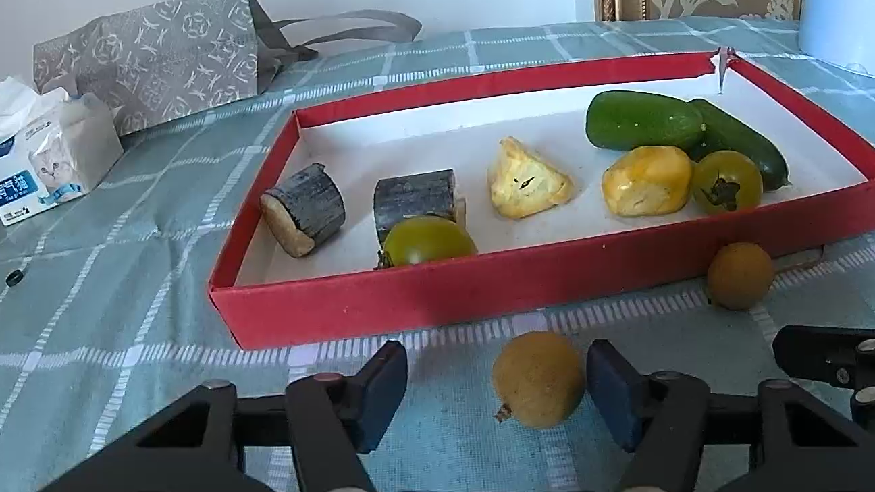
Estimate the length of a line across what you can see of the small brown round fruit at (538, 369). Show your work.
True size ≈ 2.9 cm
Endpoints: (538, 331), (538, 429)
Size in pixels = 429 − 331 = 98 px
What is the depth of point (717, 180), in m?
0.210
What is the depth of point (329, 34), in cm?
55.1
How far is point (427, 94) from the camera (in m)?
0.327
